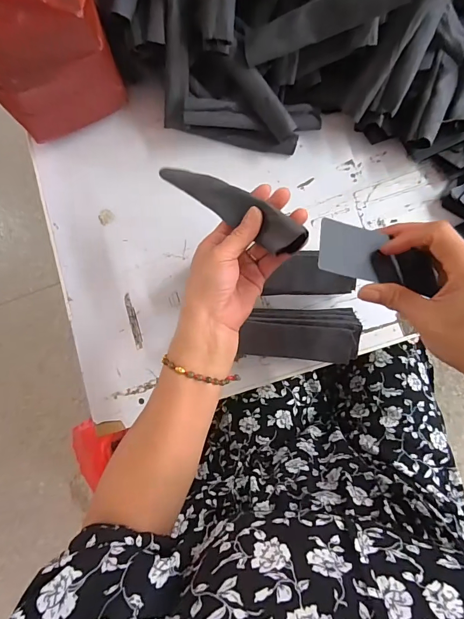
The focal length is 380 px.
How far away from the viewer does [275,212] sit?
0.346 metres

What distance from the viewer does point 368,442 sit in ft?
1.746

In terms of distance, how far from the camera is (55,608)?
24.3 cm

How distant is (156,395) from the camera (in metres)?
0.350

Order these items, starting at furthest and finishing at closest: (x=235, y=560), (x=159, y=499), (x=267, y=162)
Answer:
(x=267, y=162), (x=159, y=499), (x=235, y=560)

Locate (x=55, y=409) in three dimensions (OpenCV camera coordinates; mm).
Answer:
(-647, 366, 1379)

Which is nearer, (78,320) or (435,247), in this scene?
(435,247)

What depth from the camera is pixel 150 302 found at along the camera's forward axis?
0.530 meters

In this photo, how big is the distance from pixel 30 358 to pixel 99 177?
108.8 centimetres

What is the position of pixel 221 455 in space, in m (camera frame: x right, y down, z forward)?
(-0.015, 0.208, 0.538)

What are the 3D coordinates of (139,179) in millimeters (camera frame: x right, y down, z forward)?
(-139, -196, 567)

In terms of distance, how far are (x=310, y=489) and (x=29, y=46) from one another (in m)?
0.584

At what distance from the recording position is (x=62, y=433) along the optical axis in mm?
1375

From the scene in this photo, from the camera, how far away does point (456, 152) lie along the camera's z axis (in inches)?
19.19

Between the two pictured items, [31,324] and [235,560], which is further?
[31,324]

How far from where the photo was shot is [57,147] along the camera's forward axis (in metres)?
0.584

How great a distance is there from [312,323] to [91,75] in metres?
0.427

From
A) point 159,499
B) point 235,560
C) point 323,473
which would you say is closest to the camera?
point 235,560

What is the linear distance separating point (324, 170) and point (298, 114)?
8.5 cm

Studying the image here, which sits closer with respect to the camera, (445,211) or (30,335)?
(445,211)

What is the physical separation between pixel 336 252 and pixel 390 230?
0.174 ft

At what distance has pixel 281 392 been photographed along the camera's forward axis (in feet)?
1.854

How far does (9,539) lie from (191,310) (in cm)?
145.2
